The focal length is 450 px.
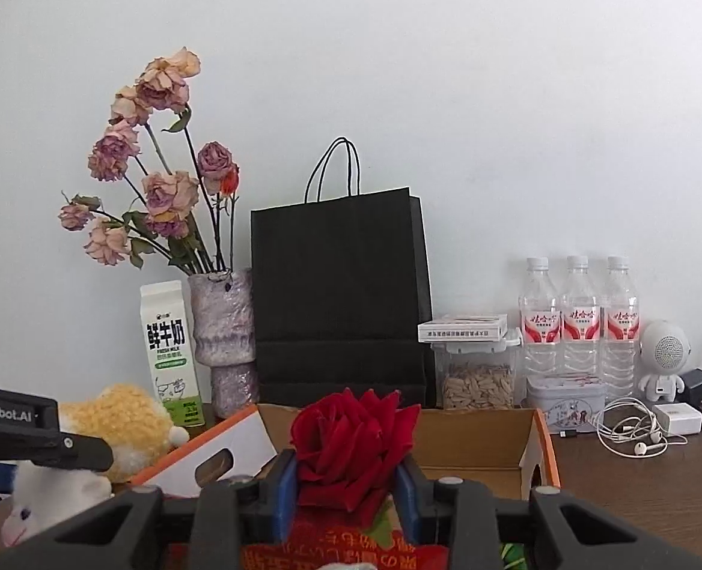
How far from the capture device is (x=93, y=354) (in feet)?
3.01

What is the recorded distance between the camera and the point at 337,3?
2.316ft

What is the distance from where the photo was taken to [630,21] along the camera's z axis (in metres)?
0.56

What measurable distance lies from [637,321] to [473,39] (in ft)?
1.66

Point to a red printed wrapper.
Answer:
(345, 552)

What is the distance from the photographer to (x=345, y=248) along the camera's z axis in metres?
0.61

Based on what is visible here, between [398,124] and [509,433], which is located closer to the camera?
[509,433]

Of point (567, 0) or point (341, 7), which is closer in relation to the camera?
point (567, 0)

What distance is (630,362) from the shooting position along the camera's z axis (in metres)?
0.55

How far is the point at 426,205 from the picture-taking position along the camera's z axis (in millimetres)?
681

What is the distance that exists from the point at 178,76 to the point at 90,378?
77.1 cm

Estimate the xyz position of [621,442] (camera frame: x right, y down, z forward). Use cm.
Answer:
(32.9, 17.8, 44.4)

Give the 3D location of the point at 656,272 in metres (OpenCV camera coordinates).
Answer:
(0.469, -0.037, 0.574)

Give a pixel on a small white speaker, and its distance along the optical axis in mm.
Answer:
[660, 357], 521 mm

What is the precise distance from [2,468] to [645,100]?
0.88 m

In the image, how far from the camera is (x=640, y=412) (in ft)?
1.61

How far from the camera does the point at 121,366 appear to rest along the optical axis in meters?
0.89

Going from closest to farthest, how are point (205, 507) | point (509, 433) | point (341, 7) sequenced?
point (205, 507) → point (509, 433) → point (341, 7)

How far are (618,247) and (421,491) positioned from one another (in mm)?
639
